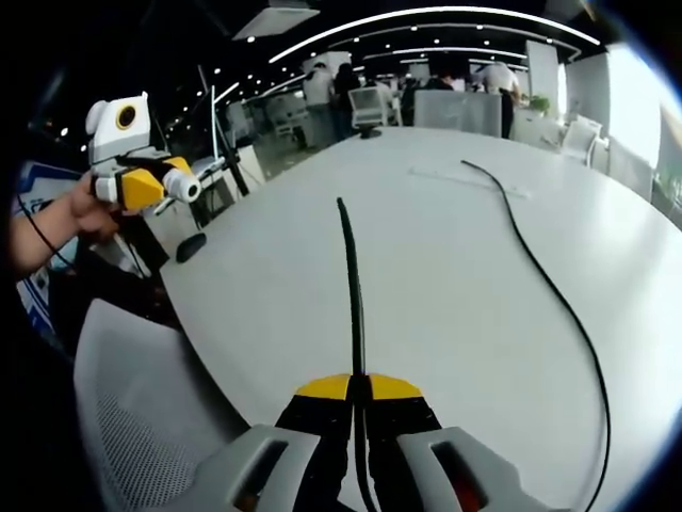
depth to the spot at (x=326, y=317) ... 26.5 centimetres
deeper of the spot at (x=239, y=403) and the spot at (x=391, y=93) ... the spot at (x=391, y=93)
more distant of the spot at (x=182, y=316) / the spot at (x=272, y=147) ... the spot at (x=272, y=147)
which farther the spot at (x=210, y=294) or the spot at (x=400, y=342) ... the spot at (x=210, y=294)
